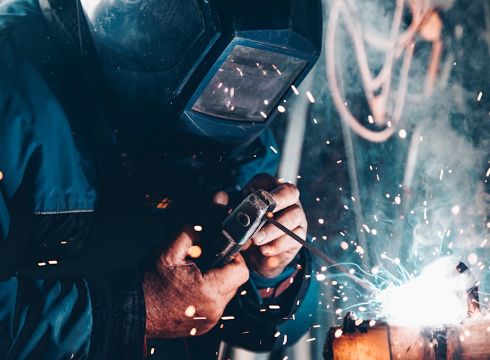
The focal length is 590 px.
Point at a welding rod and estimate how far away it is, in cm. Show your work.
Position in the image: (318, 253)
Endpoints: (267, 215), (372, 291)
Size in the image = √((372 - 267)² + (291 - 215)²) = 130 px
Physical size ≈ 11.9 cm
Distance = focal length · physical size / size in the image = 590 · 11.9 / 130 = 54.0 cm
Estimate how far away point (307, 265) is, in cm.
65.9
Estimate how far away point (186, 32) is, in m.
0.53
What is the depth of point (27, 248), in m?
0.50
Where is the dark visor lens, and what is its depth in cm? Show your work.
Position in the image: (248, 85)
Endpoints: (193, 110), (300, 59)
Size in the image = √((300 - 193)² + (110 - 59)²) = 119 px
Physical size ≈ 11.4 cm
Distance = focal length · physical size / size in the image = 590 · 11.4 / 119 = 56.5 cm
